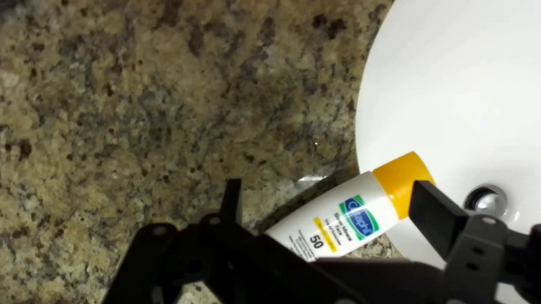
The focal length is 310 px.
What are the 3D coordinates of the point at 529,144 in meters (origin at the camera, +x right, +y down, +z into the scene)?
(0.179, -0.006, 0.214)

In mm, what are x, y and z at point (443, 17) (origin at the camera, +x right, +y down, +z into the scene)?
(110, -87, 197)

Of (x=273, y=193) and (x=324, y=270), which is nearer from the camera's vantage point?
(x=324, y=270)

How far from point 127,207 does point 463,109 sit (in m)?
0.239

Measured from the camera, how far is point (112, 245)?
0.221 m

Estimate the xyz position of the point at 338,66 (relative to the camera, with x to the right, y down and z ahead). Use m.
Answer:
(0.044, -0.057, 0.201)

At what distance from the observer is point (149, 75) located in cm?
20.0

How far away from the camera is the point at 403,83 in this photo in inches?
8.04

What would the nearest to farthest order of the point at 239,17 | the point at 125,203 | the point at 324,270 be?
the point at 324,270
the point at 239,17
the point at 125,203

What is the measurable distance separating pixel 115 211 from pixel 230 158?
9.0 centimetres

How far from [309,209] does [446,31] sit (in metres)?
0.144

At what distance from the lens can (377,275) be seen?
9.0 centimetres

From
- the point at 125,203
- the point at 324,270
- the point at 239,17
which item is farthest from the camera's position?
the point at 125,203

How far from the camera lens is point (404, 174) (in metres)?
0.192

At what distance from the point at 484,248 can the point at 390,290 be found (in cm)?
3.4

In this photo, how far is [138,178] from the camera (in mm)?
212

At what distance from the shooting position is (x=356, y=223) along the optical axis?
0.639 feet

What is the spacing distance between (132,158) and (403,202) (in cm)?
17.9

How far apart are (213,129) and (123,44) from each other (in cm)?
7.7

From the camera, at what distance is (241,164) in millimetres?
212

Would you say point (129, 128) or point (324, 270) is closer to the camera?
point (324, 270)

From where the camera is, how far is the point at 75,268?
0.224 m

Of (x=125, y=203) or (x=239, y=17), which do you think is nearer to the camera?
(x=239, y=17)
